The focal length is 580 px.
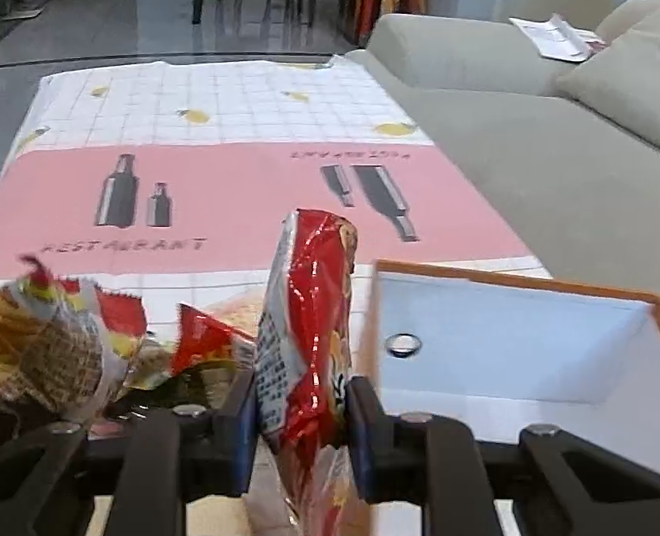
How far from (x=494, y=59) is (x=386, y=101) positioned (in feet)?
1.186

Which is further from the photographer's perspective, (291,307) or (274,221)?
(274,221)

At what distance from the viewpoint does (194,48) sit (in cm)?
267.2

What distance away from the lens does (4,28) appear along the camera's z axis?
9.420ft

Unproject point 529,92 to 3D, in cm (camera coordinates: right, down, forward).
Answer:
(42.9, -37.2, 115.4)

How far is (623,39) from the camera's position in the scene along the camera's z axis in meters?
1.030

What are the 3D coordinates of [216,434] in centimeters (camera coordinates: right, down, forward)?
(-1.9, 2.8, 9.5)

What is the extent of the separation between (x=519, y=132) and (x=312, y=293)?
2.806ft

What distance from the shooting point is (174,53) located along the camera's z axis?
8.546 ft

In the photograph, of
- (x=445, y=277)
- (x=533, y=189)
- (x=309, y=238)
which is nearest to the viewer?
(x=309, y=238)

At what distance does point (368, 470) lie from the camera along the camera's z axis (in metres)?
0.090

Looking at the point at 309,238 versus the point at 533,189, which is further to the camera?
the point at 533,189

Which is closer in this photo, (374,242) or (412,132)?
(374,242)

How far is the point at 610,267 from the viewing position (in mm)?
590

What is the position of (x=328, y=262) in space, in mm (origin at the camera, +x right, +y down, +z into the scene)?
(0, -1, 134)

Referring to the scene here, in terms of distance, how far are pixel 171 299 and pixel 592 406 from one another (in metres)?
0.355

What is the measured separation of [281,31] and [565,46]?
220.4cm

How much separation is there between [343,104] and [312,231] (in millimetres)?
823

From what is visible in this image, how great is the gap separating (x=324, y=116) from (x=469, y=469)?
0.822 metres

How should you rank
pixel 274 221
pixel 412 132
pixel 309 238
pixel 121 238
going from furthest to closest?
pixel 412 132, pixel 274 221, pixel 121 238, pixel 309 238

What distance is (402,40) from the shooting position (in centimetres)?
115.2

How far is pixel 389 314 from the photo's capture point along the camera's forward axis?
378 mm

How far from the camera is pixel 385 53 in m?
1.212
